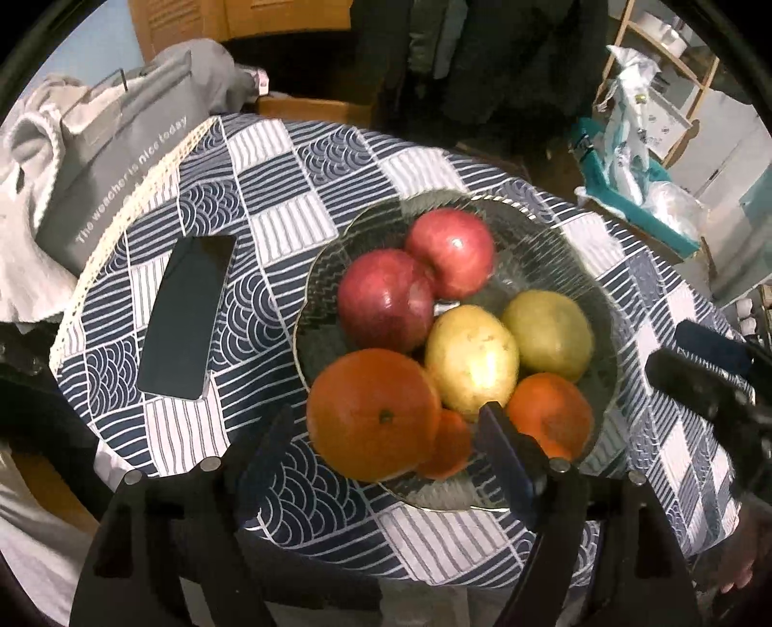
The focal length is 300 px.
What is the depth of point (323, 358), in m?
0.22
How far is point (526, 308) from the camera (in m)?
0.19
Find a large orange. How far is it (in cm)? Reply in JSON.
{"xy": [374, 413], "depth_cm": 11.9}
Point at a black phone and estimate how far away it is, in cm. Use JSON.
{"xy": [186, 328], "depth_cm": 21.1}
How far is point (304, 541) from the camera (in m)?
0.15
